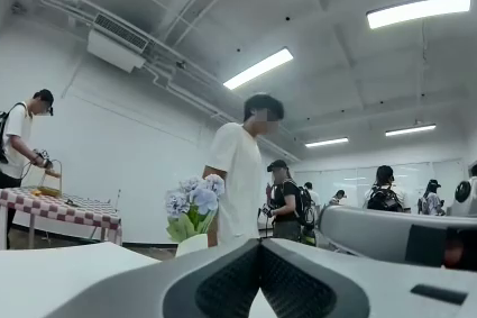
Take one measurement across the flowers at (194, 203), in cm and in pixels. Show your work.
Real size ≈ 11.0 cm
Opposite edges: (193, 177), (196, 235)
Apparent size = √((196 − 193)² + (235 − 177)²) = 58 px
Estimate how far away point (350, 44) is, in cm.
230.0
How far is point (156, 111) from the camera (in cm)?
275.5
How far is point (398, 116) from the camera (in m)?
3.786
